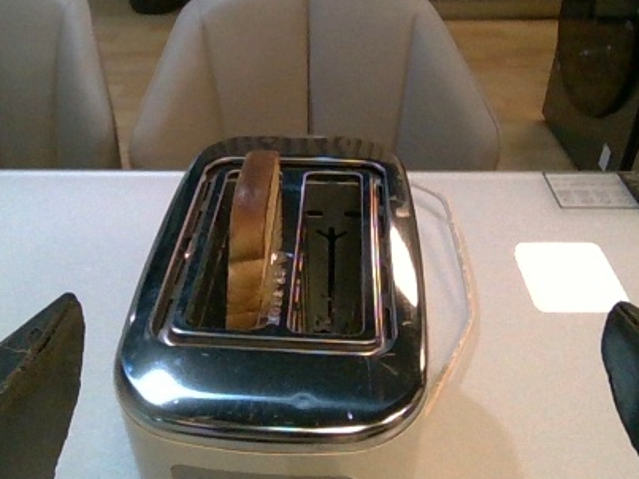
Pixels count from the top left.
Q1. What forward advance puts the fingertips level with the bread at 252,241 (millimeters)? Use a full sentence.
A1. The forward distance from the fingertips along the gripper's pointing direction to the bread at 252,241 is 188 mm.

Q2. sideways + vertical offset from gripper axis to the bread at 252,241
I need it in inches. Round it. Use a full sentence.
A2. In the end effector's frame, pointing the fingers straight at the bread at 252,241 calls for a shift of 1 in left and 5 in down.

